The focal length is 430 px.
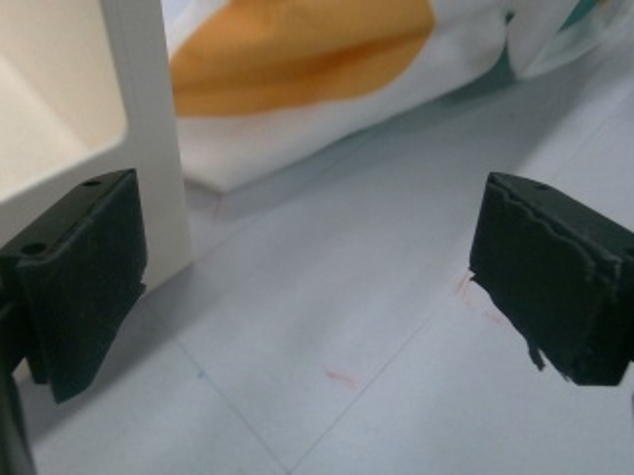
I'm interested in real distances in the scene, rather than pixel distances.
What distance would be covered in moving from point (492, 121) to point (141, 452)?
10.75 inches

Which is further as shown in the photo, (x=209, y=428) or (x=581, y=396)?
(x=581, y=396)

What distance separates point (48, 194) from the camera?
104mm

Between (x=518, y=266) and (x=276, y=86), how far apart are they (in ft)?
0.492

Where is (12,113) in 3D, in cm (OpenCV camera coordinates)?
(-16.9, -6.9, 22.4)

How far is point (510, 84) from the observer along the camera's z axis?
1.046 ft

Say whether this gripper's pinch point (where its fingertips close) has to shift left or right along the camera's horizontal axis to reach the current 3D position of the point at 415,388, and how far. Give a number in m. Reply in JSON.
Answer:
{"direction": "right", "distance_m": 0.045}

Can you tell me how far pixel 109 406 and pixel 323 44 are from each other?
0.173 metres

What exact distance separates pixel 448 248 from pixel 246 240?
10.3 centimetres

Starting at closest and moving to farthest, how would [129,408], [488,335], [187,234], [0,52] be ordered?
[129,408] < [187,234] < [488,335] < [0,52]

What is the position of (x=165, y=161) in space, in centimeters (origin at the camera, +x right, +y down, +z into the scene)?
(-5.0, -2.5, 13.7)

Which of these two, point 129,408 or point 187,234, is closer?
point 129,408

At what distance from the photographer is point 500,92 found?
31.1 cm

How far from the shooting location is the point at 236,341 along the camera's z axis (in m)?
0.179

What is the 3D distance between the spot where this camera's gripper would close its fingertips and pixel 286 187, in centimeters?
12.6

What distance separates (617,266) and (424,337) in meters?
0.132

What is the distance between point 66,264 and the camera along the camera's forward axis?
0.226ft

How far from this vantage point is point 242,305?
7.42 inches

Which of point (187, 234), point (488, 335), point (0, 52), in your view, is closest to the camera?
point (187, 234)

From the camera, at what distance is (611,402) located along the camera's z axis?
0.194 m

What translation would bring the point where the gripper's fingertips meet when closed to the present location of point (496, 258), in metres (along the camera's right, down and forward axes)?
(0.043, 0.009, -0.011)

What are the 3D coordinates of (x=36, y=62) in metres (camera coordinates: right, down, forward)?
(-0.143, -0.089, 0.206)

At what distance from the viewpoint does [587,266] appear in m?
0.075

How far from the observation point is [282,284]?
0.650 ft

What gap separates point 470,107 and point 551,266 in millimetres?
239

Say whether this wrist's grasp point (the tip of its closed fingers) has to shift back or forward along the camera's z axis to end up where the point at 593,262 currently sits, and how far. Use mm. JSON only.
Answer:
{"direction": "back", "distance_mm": 34}

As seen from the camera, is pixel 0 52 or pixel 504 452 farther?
pixel 0 52
